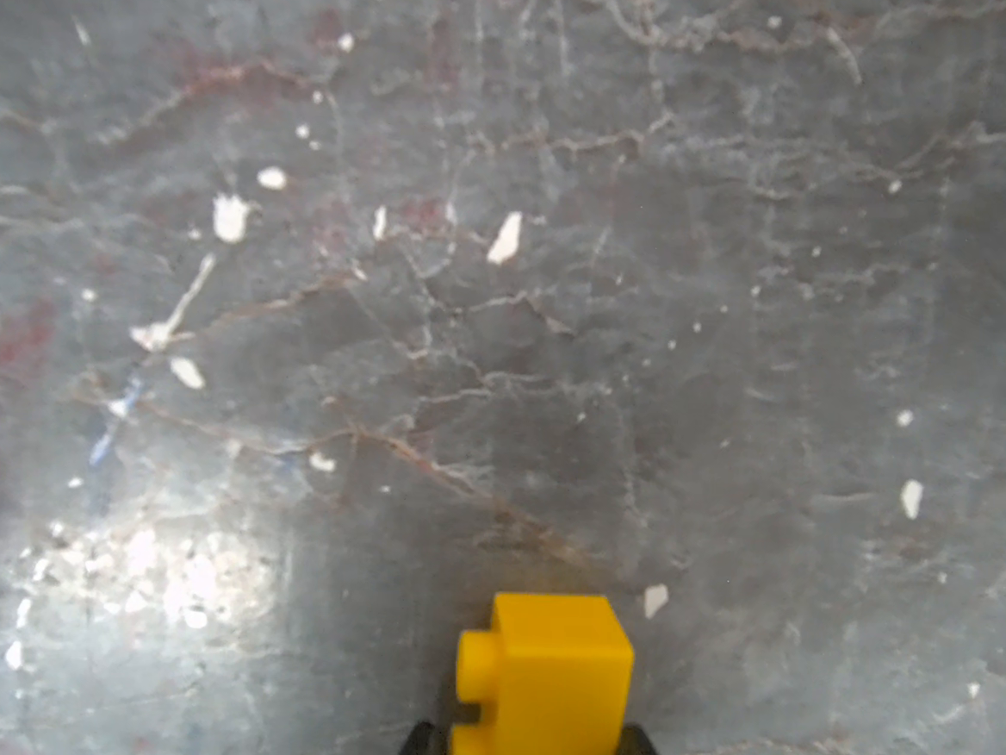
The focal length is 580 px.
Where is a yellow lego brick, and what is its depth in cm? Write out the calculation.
Pixel: (545, 670)
Edge pixels: (481, 713), (621, 725)
Span in the image = √((621 - 481)² + (725 - 713)²) = 141 px
True span ≈ 2.1 cm
Distance from the camera = focal length · true span / span in the image = 580 · 2.1 / 141 = 8.6 cm
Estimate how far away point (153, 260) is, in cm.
7.3
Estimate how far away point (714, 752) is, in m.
0.11
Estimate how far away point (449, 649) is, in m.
0.09
